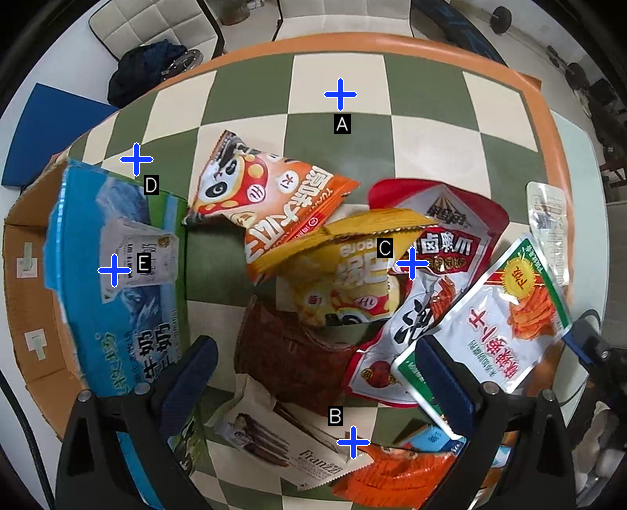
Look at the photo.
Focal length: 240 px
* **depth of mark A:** 18.1 cm
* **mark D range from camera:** 20.7 cm
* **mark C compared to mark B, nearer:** mark C
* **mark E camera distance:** 11.3 cm
